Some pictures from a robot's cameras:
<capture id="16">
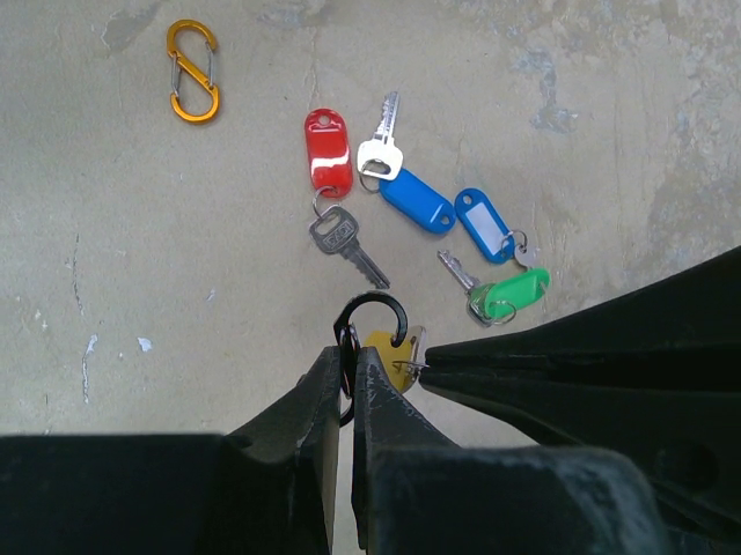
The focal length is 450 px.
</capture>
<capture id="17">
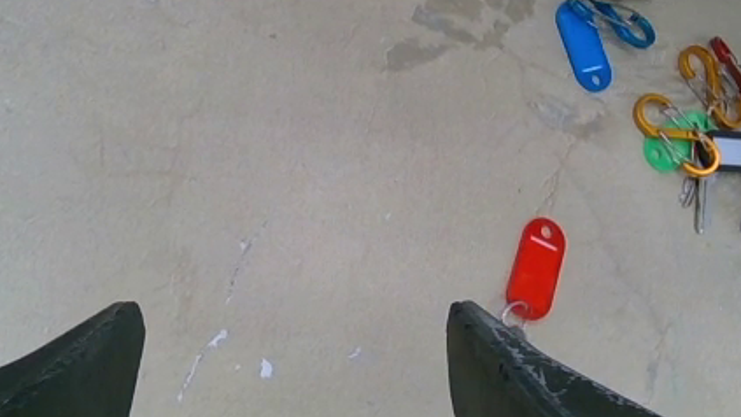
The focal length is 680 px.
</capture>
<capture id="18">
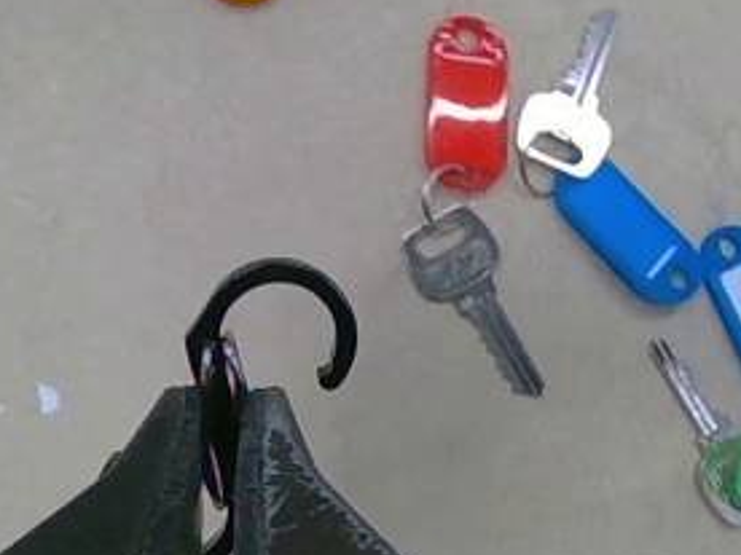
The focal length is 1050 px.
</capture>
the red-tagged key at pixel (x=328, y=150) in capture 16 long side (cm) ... 4.9
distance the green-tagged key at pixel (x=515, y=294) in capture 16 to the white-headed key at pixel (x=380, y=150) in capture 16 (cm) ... 11.2
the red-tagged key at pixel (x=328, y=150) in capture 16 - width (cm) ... 2.2
